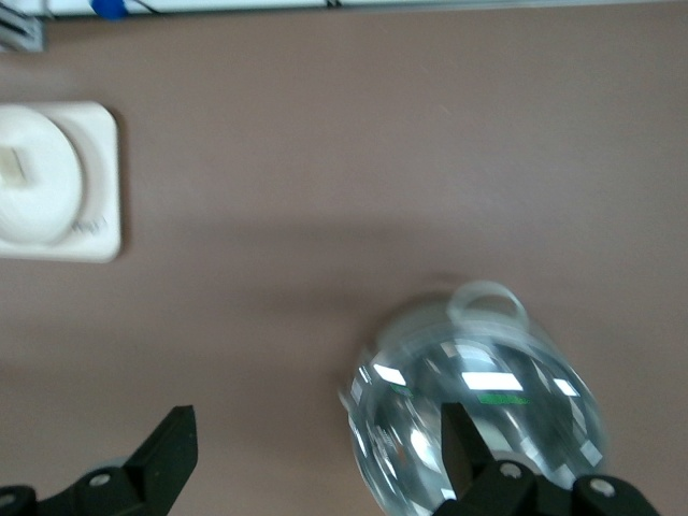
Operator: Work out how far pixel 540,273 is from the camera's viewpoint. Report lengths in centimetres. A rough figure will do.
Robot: Maybe 51 centimetres.
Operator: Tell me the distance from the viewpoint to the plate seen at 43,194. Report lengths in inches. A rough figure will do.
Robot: It's 24 inches away.
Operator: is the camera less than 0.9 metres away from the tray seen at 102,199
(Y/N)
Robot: Y
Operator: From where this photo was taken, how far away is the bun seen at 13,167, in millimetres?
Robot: Roughly 611 millimetres from the viewpoint.
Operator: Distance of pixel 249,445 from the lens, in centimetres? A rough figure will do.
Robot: 61 centimetres, roughly.
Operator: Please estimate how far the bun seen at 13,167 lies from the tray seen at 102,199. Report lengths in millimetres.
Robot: Just about 150 millimetres.
